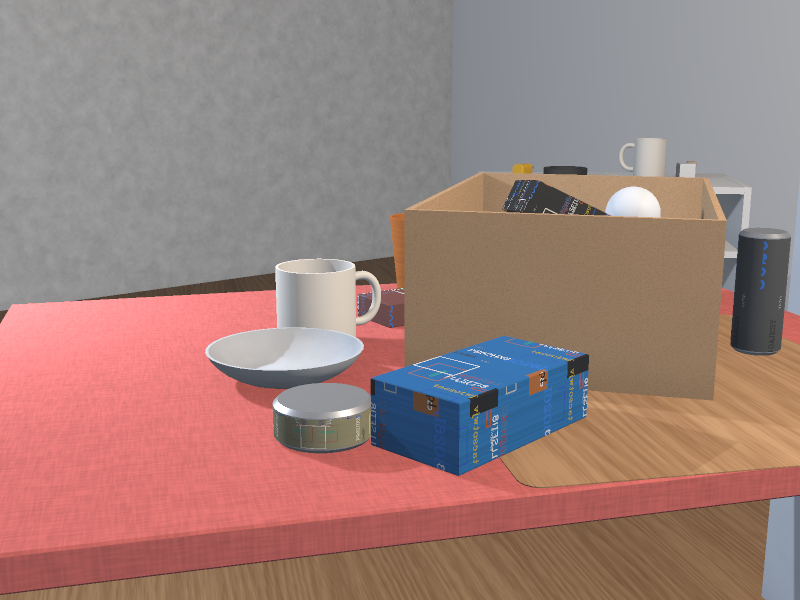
Which of the box located at (x=478, y=402) and the mug located at (x=322, y=295) is at the greater distance from the camera? Answer in a sentence. Of the pair the box located at (x=478, y=402) and the mug located at (x=322, y=295), the one farther out is the mug.
How far away from the viewer does the can located at (x=322, y=417) sit in cm? Answer in a sentence. The camera depth at the can located at (x=322, y=417) is 76.4 cm.
Which is nearer to the camera, would you say: the bowl located at (x=284, y=355) or pixel (x=522, y=152)? Answer in a sentence. Comparing how far the bowl located at (x=284, y=355) and pixel (x=522, y=152) are from the camera, the nearer is the bowl located at (x=284, y=355).
Of pixel (x=757, y=350) and pixel (x=12, y=14), which has the smaller depth? Answer in a sentence. Between pixel (x=757, y=350) and pixel (x=12, y=14), the one closer to the camera is pixel (x=757, y=350).
Which of pixel (x=167, y=565) or pixel (x=249, y=303) is the shorter distance from the camera? Answer in a sentence. Depth-wise, of pixel (x=167, y=565) and pixel (x=249, y=303), the nearer is pixel (x=167, y=565).
please estimate depth for pixel (x=20, y=498)
In cm, please. Answer in a sentence. Looking through the camera, pixel (x=20, y=498) is about 69.1 cm away.
Depth reading at pixel (x=434, y=343) in cm? Answer in a sentence. The camera sees pixel (x=434, y=343) at a depth of 95.8 cm.
